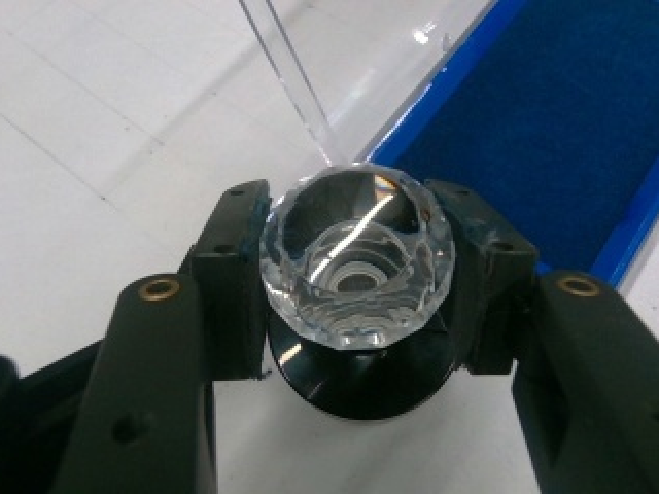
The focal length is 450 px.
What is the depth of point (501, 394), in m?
0.13
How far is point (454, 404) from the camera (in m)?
0.13
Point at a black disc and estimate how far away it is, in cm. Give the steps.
Pixel: (363, 385)
Edge pixels: (278, 365), (449, 369)
Size in pixels = sqrt((449 - 278)^2 + (369 - 365)^2) = 171 px
Real size ≈ 3.9 cm
Distance from the camera = focal length * real size / size in pixels = 450 * 3.9 / 171 = 10.3 cm
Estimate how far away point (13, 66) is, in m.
0.20
